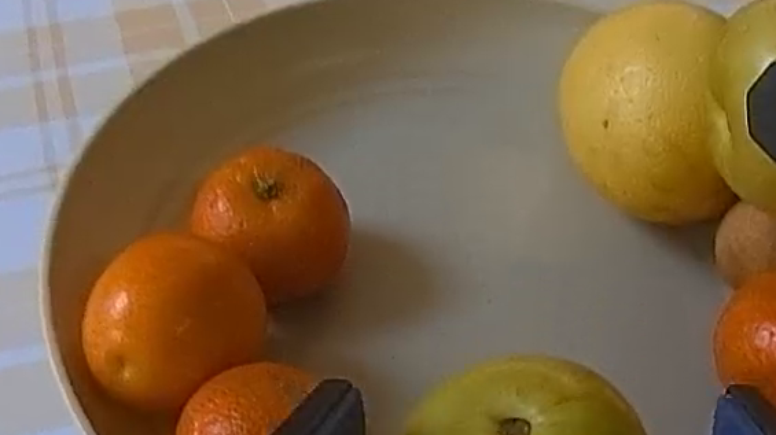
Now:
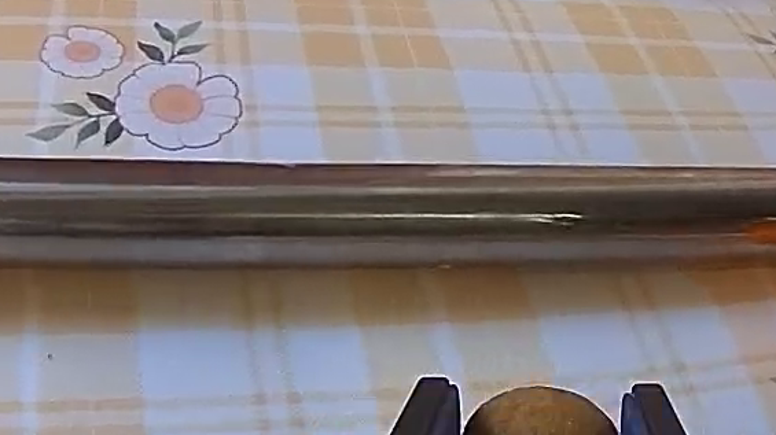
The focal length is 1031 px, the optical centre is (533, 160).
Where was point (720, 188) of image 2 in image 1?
out of view
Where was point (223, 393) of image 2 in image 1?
out of view
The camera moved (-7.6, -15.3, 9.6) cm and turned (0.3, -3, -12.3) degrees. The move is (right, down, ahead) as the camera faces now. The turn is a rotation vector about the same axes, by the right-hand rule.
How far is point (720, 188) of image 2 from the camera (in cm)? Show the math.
Same point in image 1: out of view, so can't triangulate
Depth by eye ≈ 29.2 cm
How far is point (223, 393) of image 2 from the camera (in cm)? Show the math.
Same point in image 1: out of view, so can't triangulate
Depth by eye ≈ 23.1 cm
